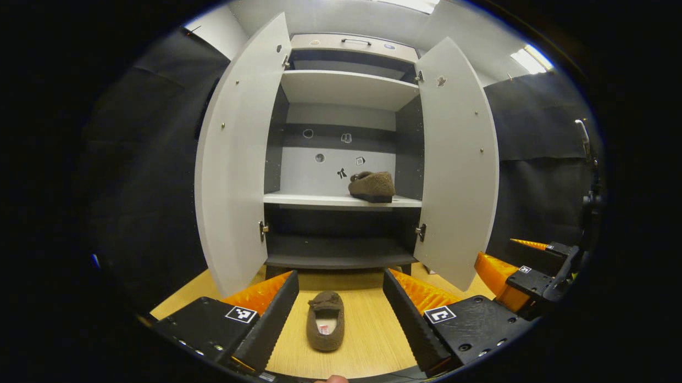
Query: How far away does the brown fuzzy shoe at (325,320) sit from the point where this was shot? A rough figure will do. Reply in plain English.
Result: The brown fuzzy shoe at (325,320) has a depth from the camera of 0.31 m.
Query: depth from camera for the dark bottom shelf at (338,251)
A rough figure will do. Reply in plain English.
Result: Along the camera's viewing axis, the dark bottom shelf at (338,251) is 0.54 m out.
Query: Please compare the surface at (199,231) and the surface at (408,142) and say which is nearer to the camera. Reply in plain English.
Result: Of the surface at (199,231) and the surface at (408,142), the camera is closer to the surface at (199,231).
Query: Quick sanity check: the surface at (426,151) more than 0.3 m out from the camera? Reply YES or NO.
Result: YES.
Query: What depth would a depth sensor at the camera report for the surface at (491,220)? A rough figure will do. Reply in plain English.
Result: The surface at (491,220) lies at roughly 0.23 m from the camera.
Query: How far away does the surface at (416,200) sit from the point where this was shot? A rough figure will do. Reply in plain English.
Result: Looking through the camera, the surface at (416,200) is about 0.53 m away.
